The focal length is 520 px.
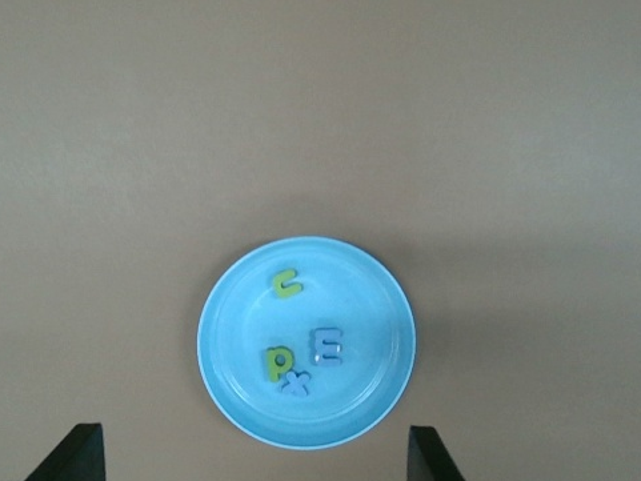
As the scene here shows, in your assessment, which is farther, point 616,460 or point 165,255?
point 616,460

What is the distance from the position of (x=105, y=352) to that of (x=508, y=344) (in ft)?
1.278

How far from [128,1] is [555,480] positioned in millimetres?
618

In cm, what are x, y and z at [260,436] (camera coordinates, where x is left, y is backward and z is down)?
(5.6, -47.0, 18.2)

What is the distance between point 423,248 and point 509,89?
168 mm

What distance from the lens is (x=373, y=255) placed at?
495 mm

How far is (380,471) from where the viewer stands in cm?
50.8

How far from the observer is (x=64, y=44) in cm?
45.5

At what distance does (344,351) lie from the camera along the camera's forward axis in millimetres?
493

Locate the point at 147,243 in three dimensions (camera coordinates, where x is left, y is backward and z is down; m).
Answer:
(0.162, -0.473, 0.003)

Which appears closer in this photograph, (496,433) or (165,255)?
(165,255)

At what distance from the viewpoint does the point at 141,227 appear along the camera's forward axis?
0.472 meters

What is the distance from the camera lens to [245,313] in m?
0.481

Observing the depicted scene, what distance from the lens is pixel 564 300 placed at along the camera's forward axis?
20.32 inches

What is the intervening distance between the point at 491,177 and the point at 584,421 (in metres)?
0.264

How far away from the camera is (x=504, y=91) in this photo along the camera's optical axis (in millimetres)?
497

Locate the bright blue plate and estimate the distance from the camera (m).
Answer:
(371, 301), 0.492 m
